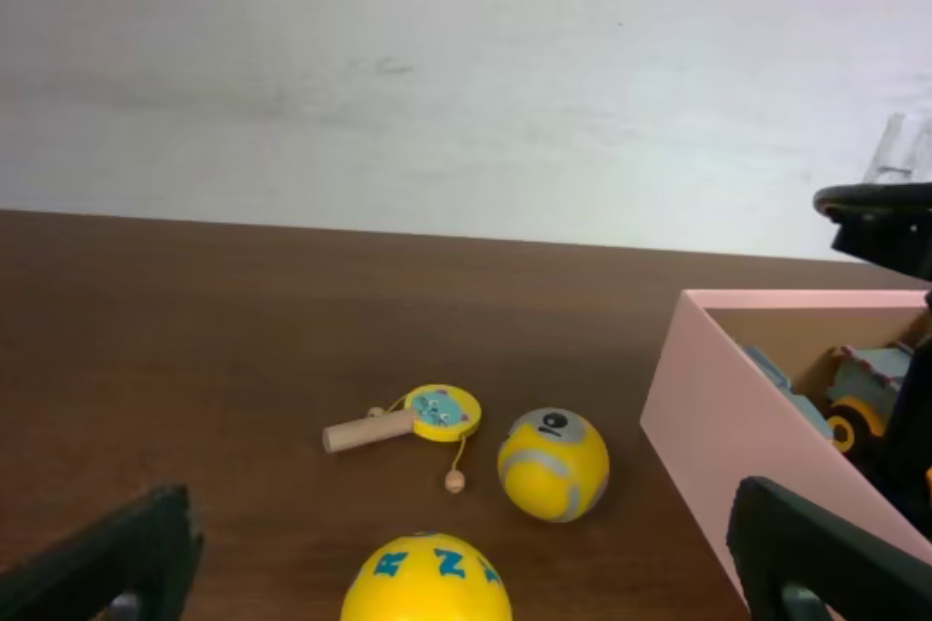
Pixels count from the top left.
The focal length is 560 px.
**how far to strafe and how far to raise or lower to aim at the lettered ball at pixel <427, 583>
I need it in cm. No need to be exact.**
Left: 1cm, then down: 10cm.

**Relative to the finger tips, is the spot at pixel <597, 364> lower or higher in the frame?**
Higher.

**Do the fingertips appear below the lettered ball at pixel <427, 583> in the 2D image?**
No.

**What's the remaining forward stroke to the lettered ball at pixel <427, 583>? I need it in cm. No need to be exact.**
6cm.

